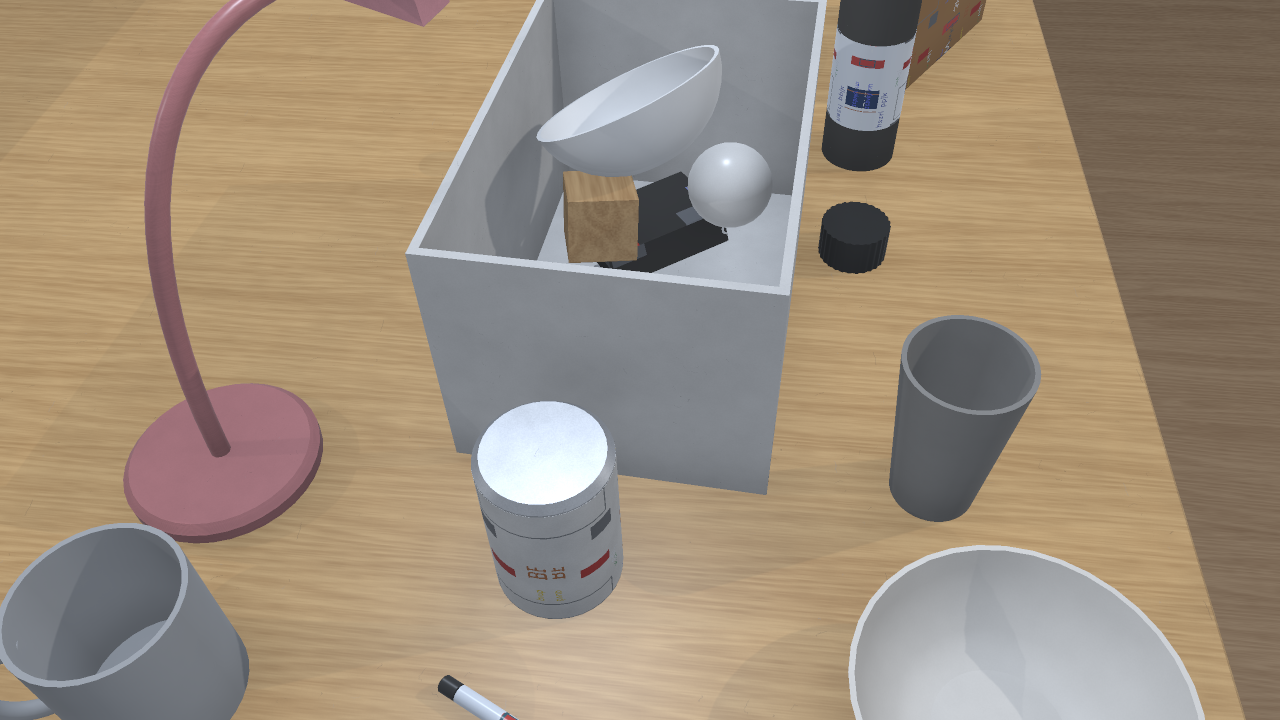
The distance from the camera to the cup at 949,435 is 53.6 cm.
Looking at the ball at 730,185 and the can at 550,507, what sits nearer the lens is the can.
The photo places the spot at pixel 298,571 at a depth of 59.5 cm.
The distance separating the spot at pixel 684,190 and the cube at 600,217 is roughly 10.6 cm.
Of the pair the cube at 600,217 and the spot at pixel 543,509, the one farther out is the cube at 600,217.
